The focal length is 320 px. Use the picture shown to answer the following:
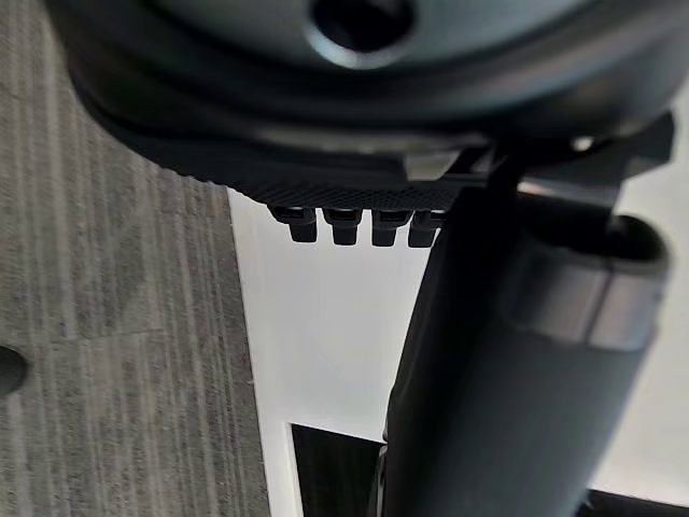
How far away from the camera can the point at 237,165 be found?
6.1 centimetres

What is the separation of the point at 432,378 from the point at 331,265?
0.37 meters

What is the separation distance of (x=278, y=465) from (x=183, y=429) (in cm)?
17.7

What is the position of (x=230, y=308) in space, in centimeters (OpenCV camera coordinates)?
(-25.6, 6.5, 64.5)

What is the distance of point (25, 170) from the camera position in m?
0.47

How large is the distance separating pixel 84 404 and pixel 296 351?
32.2 centimetres

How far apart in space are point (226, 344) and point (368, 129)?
2.143 feet

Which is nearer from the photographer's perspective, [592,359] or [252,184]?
[592,359]

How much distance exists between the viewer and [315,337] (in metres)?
0.46

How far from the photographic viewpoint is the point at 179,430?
55.5 centimetres

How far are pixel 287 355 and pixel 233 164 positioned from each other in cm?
48.9

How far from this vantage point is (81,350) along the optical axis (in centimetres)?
48.3

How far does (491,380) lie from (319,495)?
542mm

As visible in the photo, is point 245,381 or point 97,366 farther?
point 245,381

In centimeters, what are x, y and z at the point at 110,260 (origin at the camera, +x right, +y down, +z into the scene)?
(-40.5, -2.6, 52.4)

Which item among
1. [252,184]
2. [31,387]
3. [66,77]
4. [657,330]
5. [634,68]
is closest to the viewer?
[634,68]

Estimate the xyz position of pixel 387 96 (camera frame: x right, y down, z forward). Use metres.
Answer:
(0.004, -0.026, 0.047)

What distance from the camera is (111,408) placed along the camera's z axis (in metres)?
0.50

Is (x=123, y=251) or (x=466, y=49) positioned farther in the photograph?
(x=123, y=251)

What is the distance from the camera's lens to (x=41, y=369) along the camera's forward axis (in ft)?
1.47

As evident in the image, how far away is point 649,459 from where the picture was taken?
0.689 feet

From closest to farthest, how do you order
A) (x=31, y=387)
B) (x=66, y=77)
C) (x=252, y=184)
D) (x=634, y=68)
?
(x=634, y=68) → (x=252, y=184) → (x=31, y=387) → (x=66, y=77)

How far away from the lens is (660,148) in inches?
1.84
